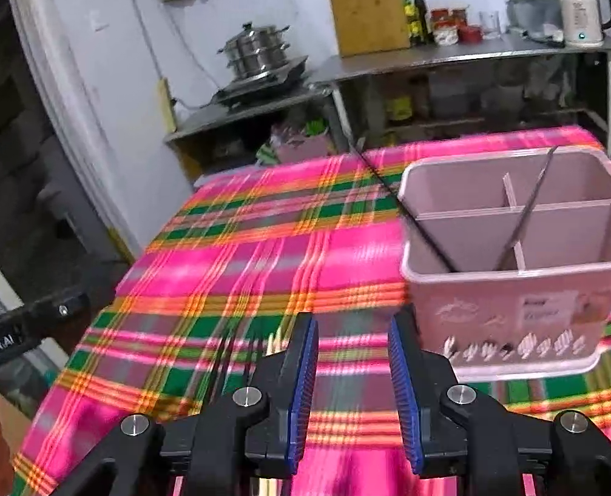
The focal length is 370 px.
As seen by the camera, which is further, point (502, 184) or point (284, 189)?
point (284, 189)

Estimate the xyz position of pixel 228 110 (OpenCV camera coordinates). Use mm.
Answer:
(-321, -550, 1417)

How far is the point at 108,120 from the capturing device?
1206 mm

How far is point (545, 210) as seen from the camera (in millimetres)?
203

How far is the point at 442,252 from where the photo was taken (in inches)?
9.31

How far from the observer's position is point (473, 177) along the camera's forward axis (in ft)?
0.842

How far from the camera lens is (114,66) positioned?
46.93 inches

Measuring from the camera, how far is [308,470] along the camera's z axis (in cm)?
24.6

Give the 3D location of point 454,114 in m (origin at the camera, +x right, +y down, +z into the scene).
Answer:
(0.629, -0.575, 1.438)

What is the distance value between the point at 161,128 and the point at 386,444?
1.525m

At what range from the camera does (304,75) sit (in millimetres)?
1465

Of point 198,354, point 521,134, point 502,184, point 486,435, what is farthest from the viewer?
point 521,134

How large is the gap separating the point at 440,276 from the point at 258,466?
16.9cm

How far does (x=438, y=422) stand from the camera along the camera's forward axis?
7.2 cm

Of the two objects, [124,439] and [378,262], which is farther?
[378,262]

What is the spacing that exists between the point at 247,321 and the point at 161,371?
0.116 meters

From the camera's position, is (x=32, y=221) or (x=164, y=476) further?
(x=32, y=221)

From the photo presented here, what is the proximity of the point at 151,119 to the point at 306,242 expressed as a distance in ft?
4.056

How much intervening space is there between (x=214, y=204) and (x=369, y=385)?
0.490m

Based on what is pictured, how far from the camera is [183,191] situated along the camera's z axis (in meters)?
1.614

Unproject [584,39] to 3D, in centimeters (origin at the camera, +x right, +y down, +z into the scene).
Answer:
(89.5, -68.6, 82.2)

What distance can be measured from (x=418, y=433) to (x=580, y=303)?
0.185 meters

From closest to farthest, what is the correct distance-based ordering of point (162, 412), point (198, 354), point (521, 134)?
1. point (162, 412)
2. point (198, 354)
3. point (521, 134)
